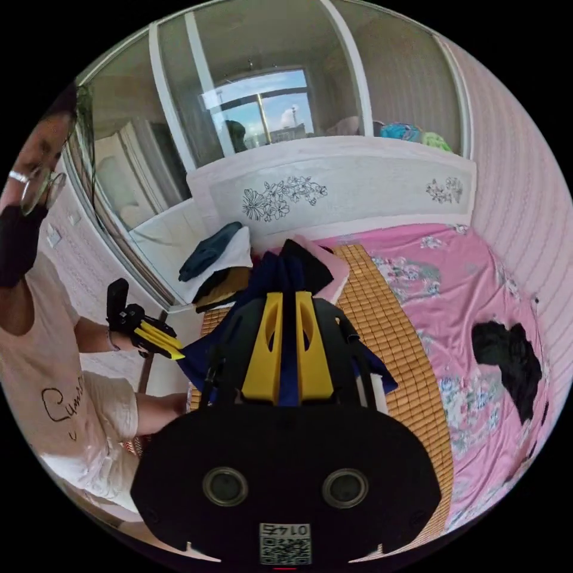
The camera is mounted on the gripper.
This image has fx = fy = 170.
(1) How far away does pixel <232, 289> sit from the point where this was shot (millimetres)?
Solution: About 627 mm.
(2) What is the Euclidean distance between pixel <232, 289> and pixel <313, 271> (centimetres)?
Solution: About 31.2 cm.
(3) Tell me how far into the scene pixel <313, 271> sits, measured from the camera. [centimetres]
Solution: About 56.9 cm.
